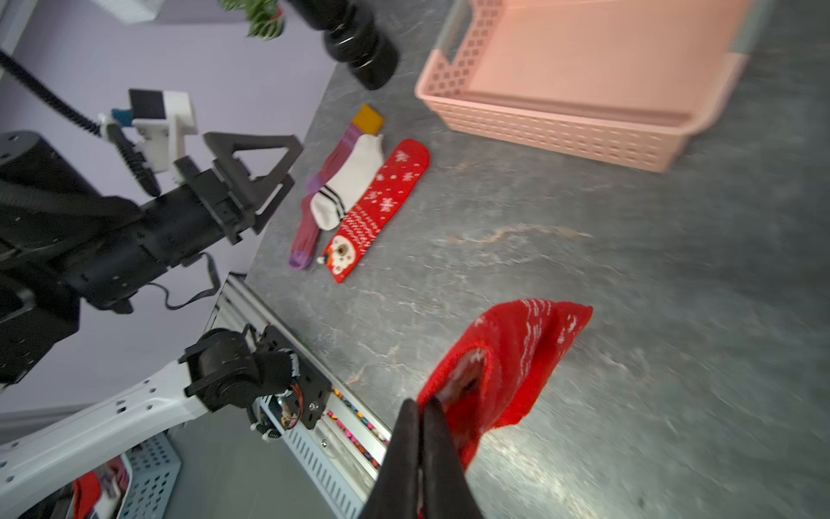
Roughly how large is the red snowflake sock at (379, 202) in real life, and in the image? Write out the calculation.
Actual size: about 23.8 cm
Edges: (331, 271), (421, 144)
Apparent size = sqrt((421 - 331)^2 + (271 - 144)^2) = 156 px
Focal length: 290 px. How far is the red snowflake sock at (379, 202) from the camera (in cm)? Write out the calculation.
Distance = focal length * actual size / apparent size = 290 * 23.8 / 156 = 44.2 cm
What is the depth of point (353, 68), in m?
0.514
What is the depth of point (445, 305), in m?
0.374
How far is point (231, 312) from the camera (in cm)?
61.9
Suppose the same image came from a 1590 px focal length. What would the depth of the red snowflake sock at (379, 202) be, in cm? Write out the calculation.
Distance = focal length * actual size / apparent size = 1590 * 23.8 / 156 = 242.6 cm
